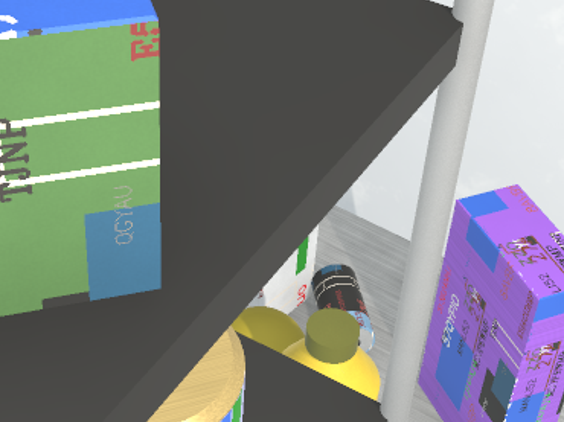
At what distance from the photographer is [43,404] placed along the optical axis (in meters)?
0.243

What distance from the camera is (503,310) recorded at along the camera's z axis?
0.666m

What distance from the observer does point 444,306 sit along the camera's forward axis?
0.734m

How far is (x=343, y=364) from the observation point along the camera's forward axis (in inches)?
25.51

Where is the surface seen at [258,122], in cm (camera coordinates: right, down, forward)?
(-0.7, -2.5, 32.1)

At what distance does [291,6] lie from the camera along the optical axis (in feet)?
1.205

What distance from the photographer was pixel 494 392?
699mm

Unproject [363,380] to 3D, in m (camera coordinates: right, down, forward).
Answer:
(0.046, 0.095, 0.658)

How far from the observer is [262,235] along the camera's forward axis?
0.286m

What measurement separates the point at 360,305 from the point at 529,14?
0.239 meters

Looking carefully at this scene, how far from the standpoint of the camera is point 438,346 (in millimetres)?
755

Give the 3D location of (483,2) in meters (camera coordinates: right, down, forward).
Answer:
(0.063, -0.065, 0.360)

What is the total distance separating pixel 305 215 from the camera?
30.4 cm
